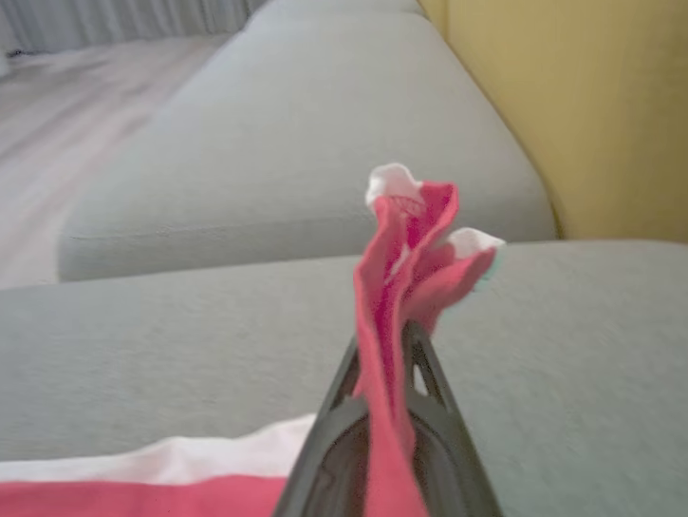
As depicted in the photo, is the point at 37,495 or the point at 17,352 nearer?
the point at 37,495

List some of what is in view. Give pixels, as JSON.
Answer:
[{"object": "red cloth", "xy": [403, 263]}]

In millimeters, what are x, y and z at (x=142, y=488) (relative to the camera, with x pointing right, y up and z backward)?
(-74, -85, -171)

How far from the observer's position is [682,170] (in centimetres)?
39.6

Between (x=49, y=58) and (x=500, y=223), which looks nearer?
(x=500, y=223)

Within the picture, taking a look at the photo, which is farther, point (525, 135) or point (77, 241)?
point (525, 135)

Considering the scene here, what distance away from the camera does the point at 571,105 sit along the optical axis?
1.631 feet

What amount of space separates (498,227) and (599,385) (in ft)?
0.94

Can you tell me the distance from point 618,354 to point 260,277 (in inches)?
9.31

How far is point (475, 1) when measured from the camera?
0.95 metres

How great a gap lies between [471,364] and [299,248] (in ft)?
0.94

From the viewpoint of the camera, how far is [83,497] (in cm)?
17.0

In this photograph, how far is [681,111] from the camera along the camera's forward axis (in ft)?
1.23

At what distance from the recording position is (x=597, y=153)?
453 mm

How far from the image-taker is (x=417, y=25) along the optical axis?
117.0 centimetres

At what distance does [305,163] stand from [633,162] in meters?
0.33

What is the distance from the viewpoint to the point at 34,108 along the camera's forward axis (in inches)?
88.61

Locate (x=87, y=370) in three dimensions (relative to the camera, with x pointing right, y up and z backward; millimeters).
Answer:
(-145, -64, -272)
